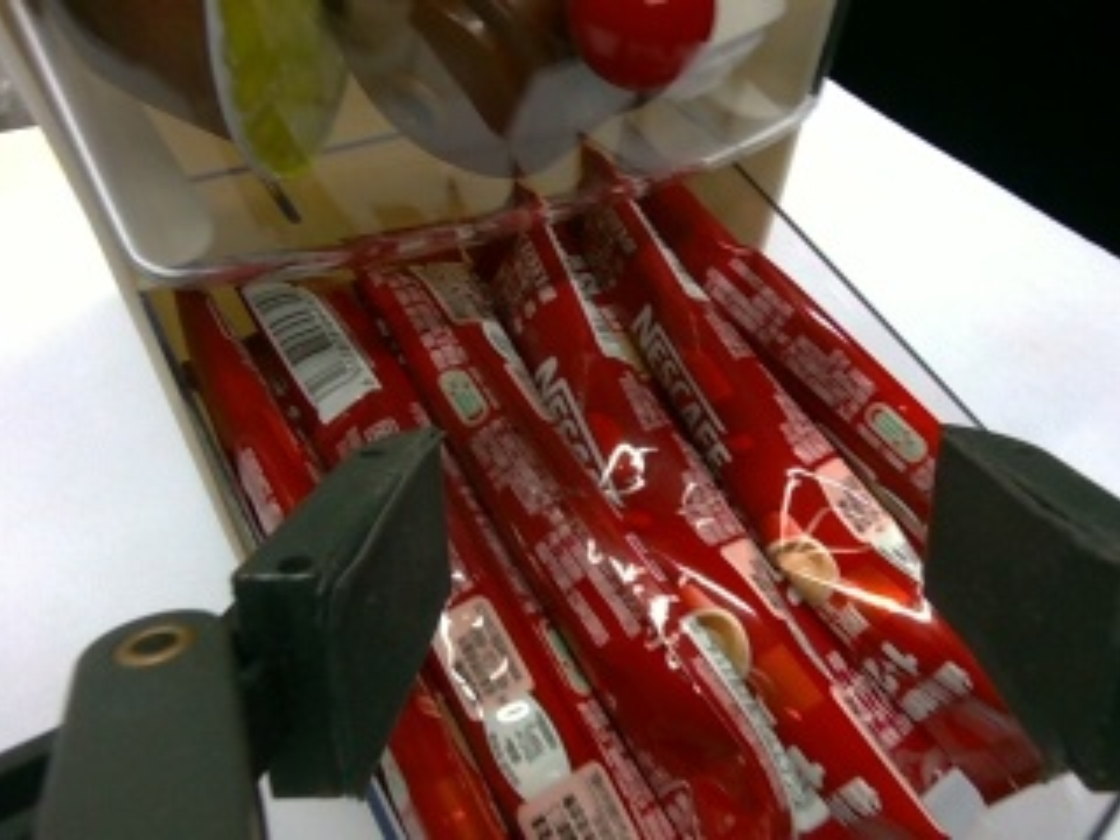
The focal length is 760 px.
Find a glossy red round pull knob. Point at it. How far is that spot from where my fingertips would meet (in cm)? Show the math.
Where the fingertips would meet: pixel (694, 470), depth ≈ 11.4 cm
Glossy red round pull knob: pixel (638, 36), depth ≈ 8.5 cm
Ahead = object depth − fingertip depth = 8.5 − 11.4 = -2.9 cm
Right of the fingertips ≈ -0.9 cm
Down from the fingertips ≈ -5.1 cm
Total distance = √(ahead² + right² + down²) = √((-2.9)² + (-0.9)² + (-5.1)²) = 5.9 cm
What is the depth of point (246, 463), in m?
0.118
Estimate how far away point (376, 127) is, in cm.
10.1
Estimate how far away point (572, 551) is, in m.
0.121
